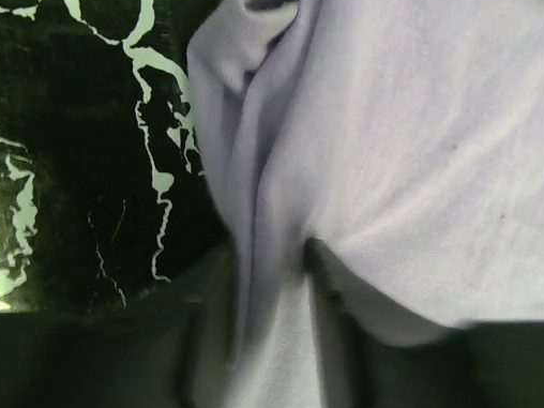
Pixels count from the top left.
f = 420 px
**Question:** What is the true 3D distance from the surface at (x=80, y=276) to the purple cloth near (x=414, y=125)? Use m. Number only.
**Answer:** 0.125

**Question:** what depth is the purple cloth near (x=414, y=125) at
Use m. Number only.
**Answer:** 0.150

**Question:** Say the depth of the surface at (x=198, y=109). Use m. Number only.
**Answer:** 0.131

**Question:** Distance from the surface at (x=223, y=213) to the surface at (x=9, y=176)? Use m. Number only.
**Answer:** 0.064

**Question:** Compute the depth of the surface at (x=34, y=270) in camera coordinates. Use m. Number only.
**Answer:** 0.127

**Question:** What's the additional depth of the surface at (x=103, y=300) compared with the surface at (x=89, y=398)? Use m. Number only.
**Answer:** 0.100

